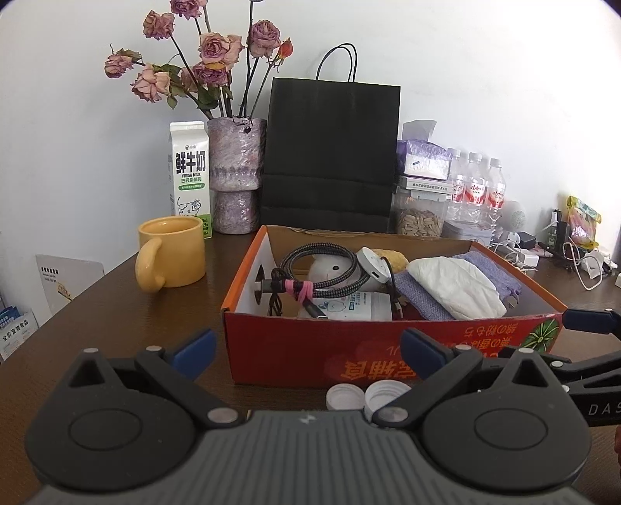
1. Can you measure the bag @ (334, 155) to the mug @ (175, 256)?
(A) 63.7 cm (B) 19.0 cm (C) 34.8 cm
C
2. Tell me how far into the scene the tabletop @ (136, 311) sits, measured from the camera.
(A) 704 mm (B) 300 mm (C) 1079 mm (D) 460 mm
B
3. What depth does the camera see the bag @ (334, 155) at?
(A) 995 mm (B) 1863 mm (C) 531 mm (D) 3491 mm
C
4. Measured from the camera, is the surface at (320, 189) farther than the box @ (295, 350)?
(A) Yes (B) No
A
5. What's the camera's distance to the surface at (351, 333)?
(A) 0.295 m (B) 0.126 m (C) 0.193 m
C
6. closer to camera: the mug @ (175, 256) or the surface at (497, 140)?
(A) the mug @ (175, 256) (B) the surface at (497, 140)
A
